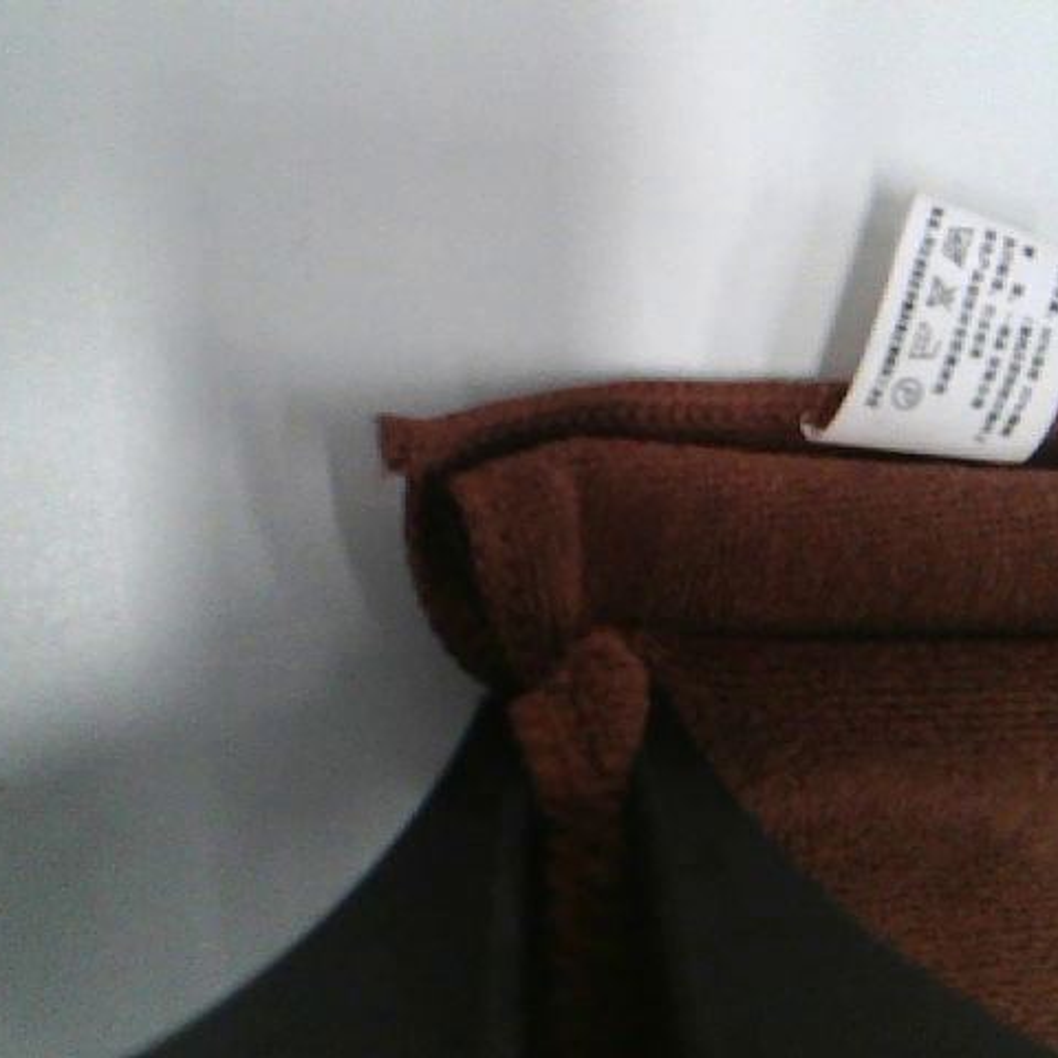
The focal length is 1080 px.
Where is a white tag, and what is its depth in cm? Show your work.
Location: (962, 369)
Opposite edges: (913, 453), (1021, 231)
Size in pixels = sqrt((1021 - 913)^2 + (453 - 231)^2) = 247 px
Actual size: about 2.8 cm
Distance from the camera = focal length * actual size / size in pixels = 1080 * 2.8 / 247 = 12.2 cm
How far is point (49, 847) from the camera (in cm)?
11.7
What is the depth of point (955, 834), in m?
0.14
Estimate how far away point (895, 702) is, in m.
0.14
